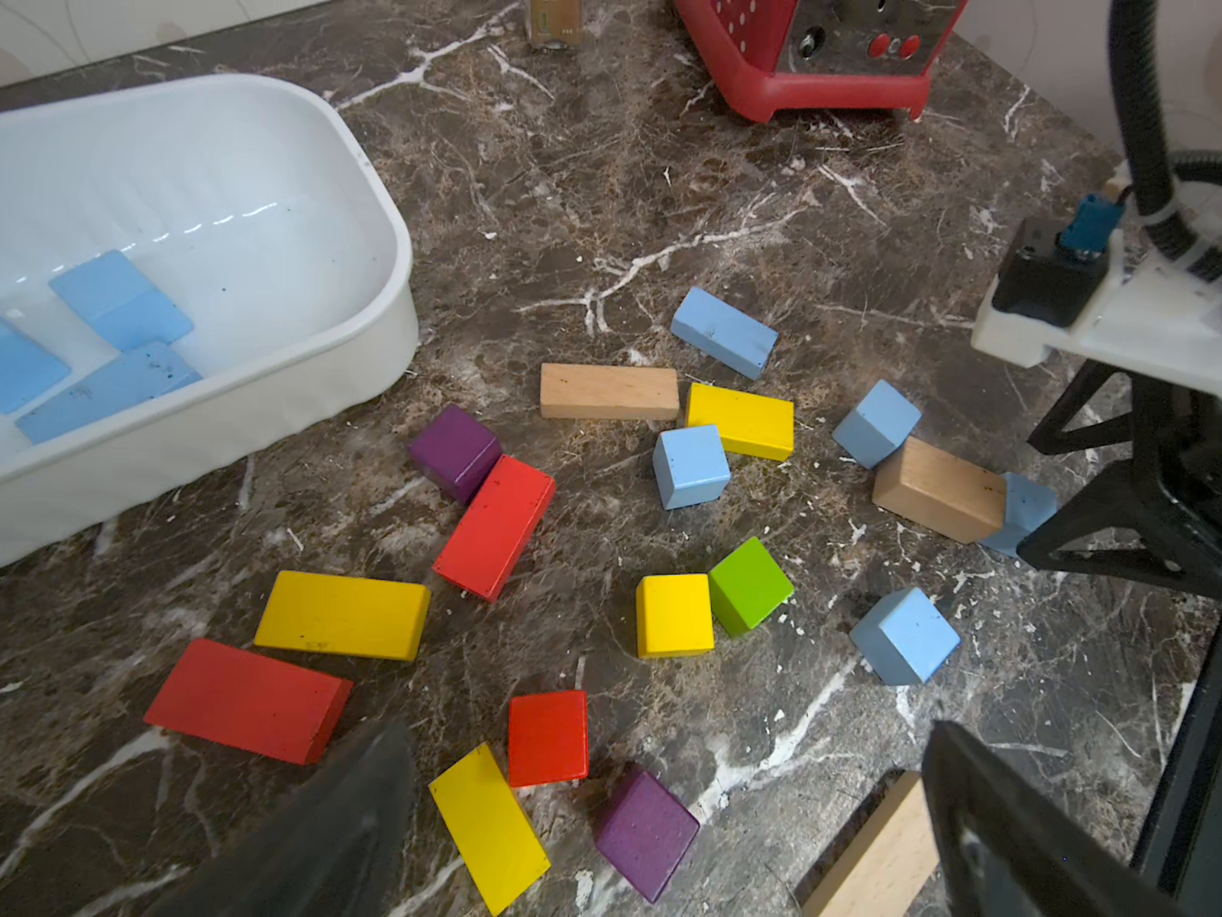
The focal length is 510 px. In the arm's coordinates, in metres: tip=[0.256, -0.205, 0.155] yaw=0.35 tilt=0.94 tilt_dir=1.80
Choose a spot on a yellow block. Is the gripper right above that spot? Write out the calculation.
Yellow block: pixel (487, 827)
Spot straight below the gripper: (616, 738)
Gap right in the picture ≈ -0.049 m
Gap up in the picture ≈ -0.028 m
Picture right, in the arm's axes = (cos(yaw), sin(yaw)) = (cos(0.35), sin(0.35)) = (0.939, 0.343)
Picture up, in the arm's axes = (-sin(yaw), cos(yaw)) = (-0.343, 0.939)
Move = gap right * picture right + gap up * picture up = -0.049 * (0.939, 0.343) + (-0.028) * (-0.343, 0.939) = (-0.036, -0.043) m
Target = tip + move = (0.256, -0.205) + (-0.036, -0.043) = (0.220, -0.248) m
Distance to move = sqrt((-0.036)^2 + (-0.043)^2) = 0.056 m
Lined up (within 0.02 m)? 0.056 >= 0.02, so no
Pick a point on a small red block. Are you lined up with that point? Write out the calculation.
Small red block: pixel (547, 733)
Spot straight below the gripper: (616, 738)
Gap right in the picture ≈ -0.029 m
Gap up in the picture ≈ 0.002 m
Picture right, in the arm's axes = (cos(yaw), sin(yaw)) = (cos(0.35), sin(0.35)) = (0.939, 0.343)
Picture up, in the arm's axes = (-sin(yaw), cos(yaw)) = (-0.343, 0.939)
Move = gap right * picture right + gap up * picture up = -0.029 * (0.939, 0.343) + 0.002 * (-0.343, 0.939) = (-0.028, -0.008) m
Target = tip + move = (0.256, -0.205) + (-0.028, -0.008) = (0.228, -0.213) m
Distance to move = sqrt((-0.028)^2 + (-0.008)^2) = 0.029 m
Lined up (within 0.02 m)? 0.029 >= 0.02, so no
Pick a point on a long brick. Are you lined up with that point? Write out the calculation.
Long brick: pixel (721, 334)
Spot straight below the gripper: (616, 738)
Gap right in the picture ≈ 0.053 m
Gap up in the picture ≈ 0.200 m
Picture right, in the arm's axes = (cos(yaw), sin(yaw)) = (cos(0.35), sin(0.35)) = (0.939, 0.343)
Picture up, in the arm's axes = (-sin(yaw), cos(yaw)) = (-0.343, 0.939)
Move = gap right * picture right + gap up * picture up = 0.053 * (0.939, 0.343) + 0.200 * (-0.343, 0.939) = (-0.019, 0.206) m
Target = tip + move = (0.256, -0.205) + (-0.019, 0.206) = (0.237, 0.001) m
Distance to move = sqrt((-0.019)^2 + 0.206^2) = 0.207 m
Lined up (within 0.02 m)? 0.207 >= 0.02, so no
